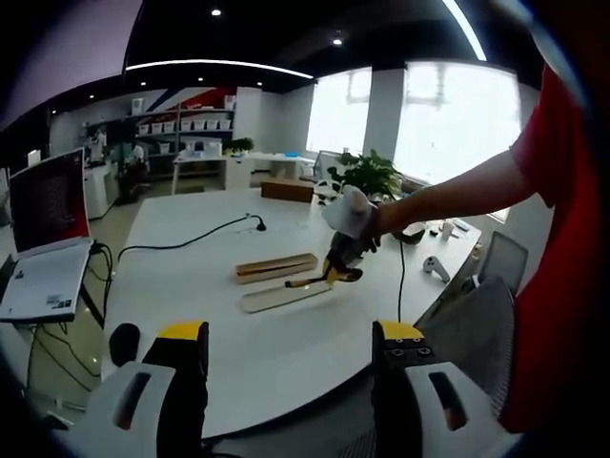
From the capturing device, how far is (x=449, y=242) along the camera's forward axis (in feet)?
2.945

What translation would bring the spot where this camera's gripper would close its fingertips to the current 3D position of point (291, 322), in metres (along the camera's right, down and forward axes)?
(-0.012, 0.141, 0.266)

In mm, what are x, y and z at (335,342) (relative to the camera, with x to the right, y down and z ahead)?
(76, 221, 354)

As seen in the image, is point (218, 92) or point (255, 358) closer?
point (255, 358)

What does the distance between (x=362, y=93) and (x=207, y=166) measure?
13.230ft

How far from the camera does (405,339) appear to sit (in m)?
0.081

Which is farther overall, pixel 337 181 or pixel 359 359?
pixel 337 181

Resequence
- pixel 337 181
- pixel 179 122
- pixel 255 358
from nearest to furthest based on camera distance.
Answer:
pixel 255 358, pixel 337 181, pixel 179 122

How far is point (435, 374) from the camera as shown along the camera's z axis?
4.9cm

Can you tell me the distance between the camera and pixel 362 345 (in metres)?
0.346

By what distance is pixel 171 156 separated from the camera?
4.516m

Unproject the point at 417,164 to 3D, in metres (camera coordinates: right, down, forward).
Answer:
(1.614, -0.893, 2.256)

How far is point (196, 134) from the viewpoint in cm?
462.7

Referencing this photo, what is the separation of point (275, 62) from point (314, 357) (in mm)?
5251

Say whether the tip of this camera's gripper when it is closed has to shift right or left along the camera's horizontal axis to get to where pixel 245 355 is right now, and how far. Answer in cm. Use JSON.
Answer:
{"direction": "left", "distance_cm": 9.2}

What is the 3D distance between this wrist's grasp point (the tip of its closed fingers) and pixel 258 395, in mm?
245

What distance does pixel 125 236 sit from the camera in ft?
6.372

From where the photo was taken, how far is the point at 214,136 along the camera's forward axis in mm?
4870

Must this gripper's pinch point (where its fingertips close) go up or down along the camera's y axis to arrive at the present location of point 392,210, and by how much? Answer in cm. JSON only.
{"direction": "up", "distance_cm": 8.6}

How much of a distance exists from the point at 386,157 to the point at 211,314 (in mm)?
3009

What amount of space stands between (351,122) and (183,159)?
3.002 metres

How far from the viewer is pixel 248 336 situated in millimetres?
344

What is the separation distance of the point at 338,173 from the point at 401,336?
3.620 feet

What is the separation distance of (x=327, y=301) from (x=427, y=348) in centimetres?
40.8

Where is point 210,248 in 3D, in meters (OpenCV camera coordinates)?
(-0.281, 0.056, 0.601)

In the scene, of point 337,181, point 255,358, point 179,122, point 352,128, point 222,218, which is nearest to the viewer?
point 255,358
